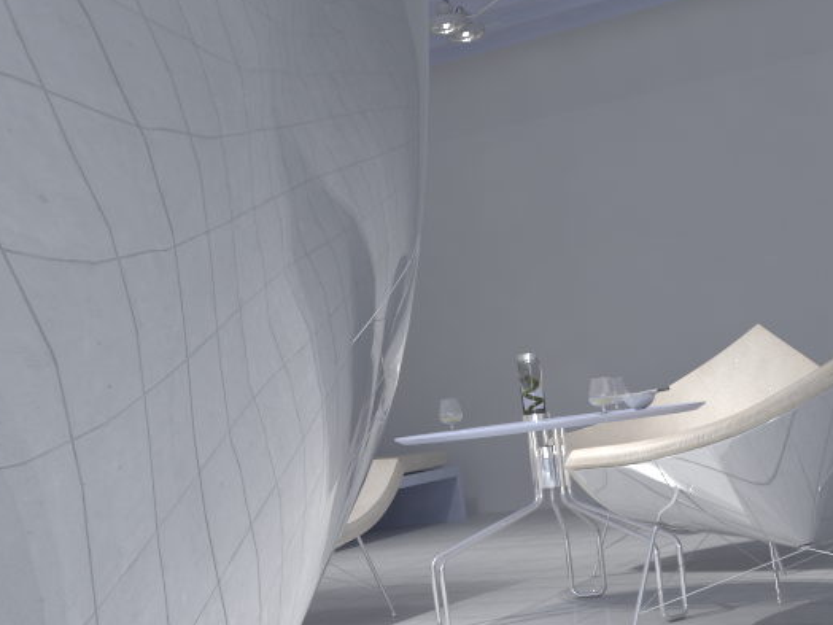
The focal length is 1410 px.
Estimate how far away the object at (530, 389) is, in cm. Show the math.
Opposite edges: (526, 352), (536, 419)
Real span ≈ 18.3 cm
Span in pixels = √((536 - 526)² + (419 - 352)²) = 68 px
Distance = focal length · real span / span in pixels = 1410 · 18.3 / 68 = 379.5 cm
